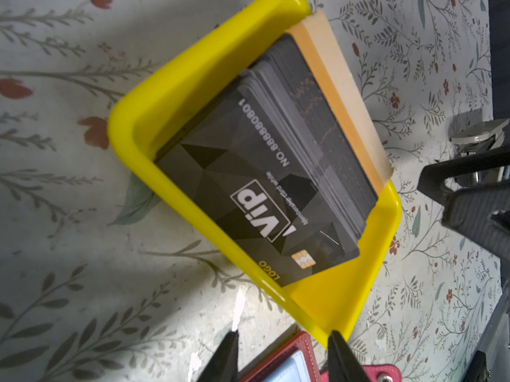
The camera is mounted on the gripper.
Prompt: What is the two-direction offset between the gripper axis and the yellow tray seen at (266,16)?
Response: 5 mm left / 108 mm up.

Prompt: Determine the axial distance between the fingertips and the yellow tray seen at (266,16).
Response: 42 mm forward.

